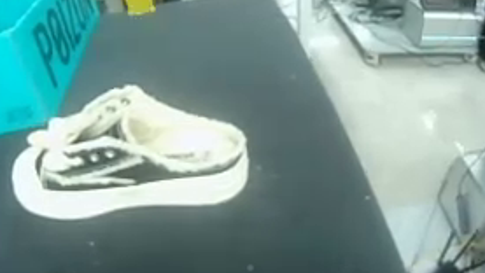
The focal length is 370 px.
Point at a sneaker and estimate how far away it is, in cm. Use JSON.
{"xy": [125, 153], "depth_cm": 31.9}
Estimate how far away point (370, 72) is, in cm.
172.9
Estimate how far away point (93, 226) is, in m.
0.37
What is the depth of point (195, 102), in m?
0.49
